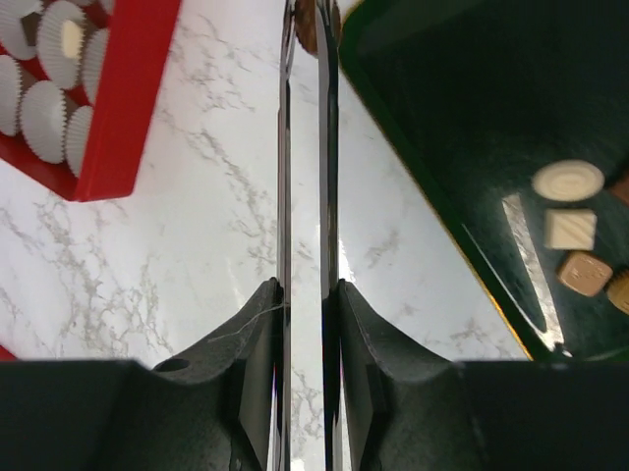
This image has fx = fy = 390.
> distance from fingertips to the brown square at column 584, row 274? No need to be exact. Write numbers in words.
Twenty-one centimetres.
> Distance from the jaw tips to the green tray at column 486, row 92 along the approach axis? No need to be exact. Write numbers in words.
Sixteen centimetres.
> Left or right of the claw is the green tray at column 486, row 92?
Right.
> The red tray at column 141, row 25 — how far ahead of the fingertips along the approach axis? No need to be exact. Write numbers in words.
Twenty-six centimetres.
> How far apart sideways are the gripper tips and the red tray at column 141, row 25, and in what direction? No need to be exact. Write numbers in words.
Fourteen centimetres left.
